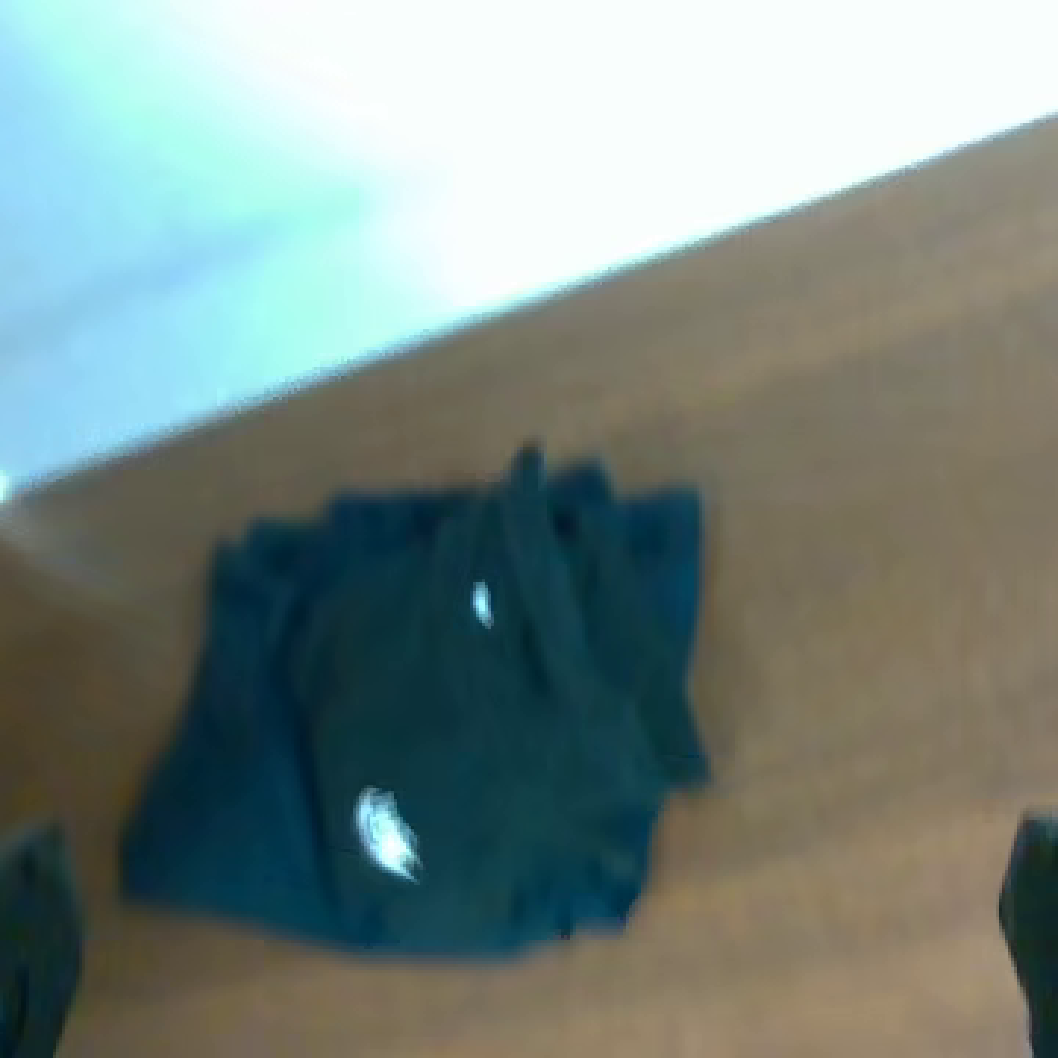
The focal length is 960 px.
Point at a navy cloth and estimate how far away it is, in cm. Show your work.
Position in the image: (509, 718)
Edge pixels: (382, 951), (489, 490)
Apparent size = sqrt((489 - 382)^2 + (951 - 490)^2) = 473 px
Real size ≈ 22.5 cm
Distance from the camera = focal length * real size / apparent size = 960 * 22.5 / 473 = 45.7 cm
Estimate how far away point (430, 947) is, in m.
0.439
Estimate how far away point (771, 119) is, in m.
0.605
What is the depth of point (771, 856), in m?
0.436
